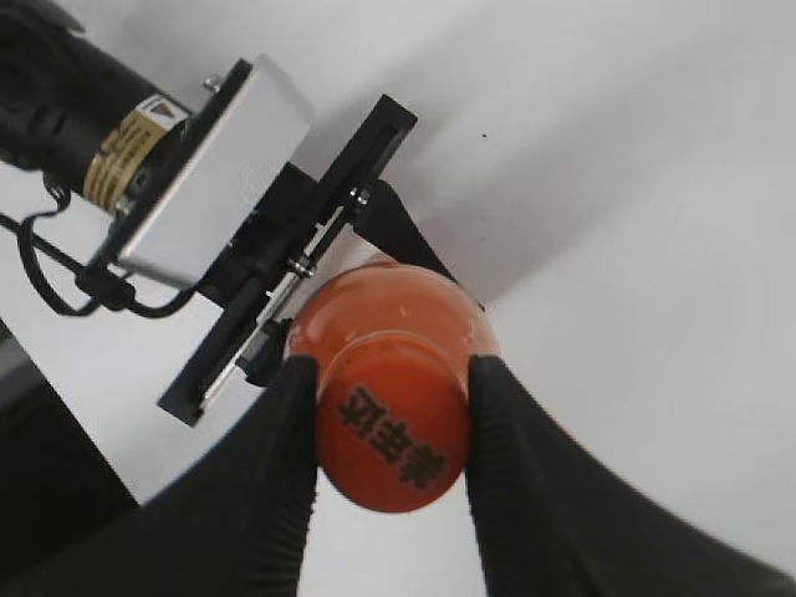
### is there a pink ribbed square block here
no

### Give a pixel on the cap, and its distance along the optical axis in m. (Use "unknown" if it's out of view.)
[394, 437], 0.107 m

